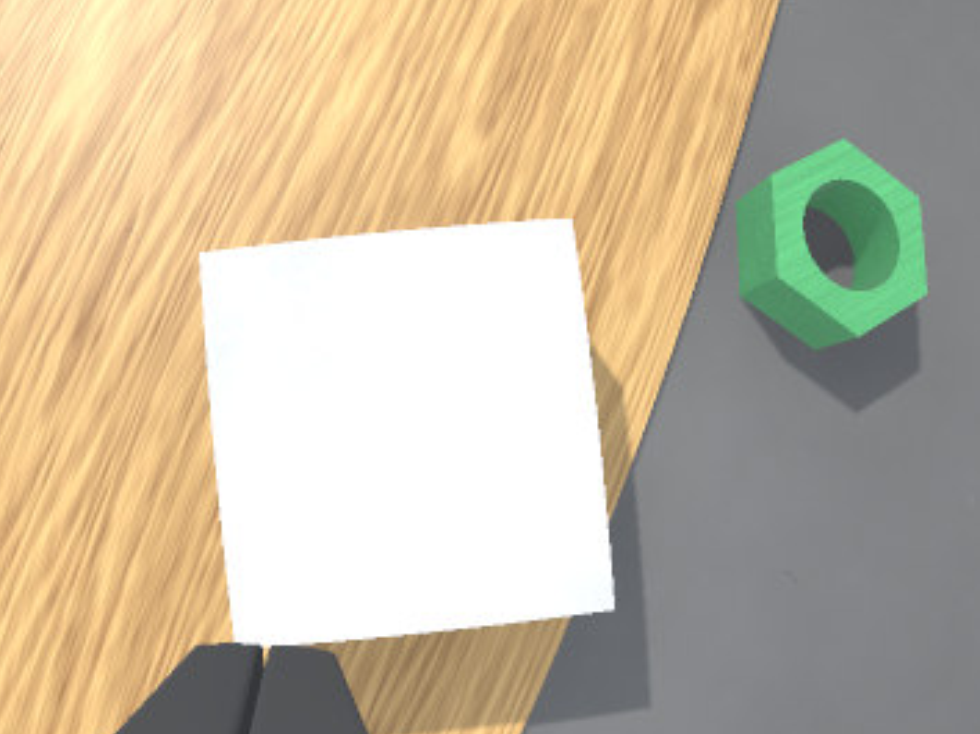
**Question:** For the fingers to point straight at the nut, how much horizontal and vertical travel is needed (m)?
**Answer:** Needs 0.120 metres to the right and 0.034 metres up to point at the nut.

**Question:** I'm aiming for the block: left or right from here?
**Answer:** Right, judging by the image.

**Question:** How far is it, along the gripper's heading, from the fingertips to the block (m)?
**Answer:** Approximately 0.066 metres.

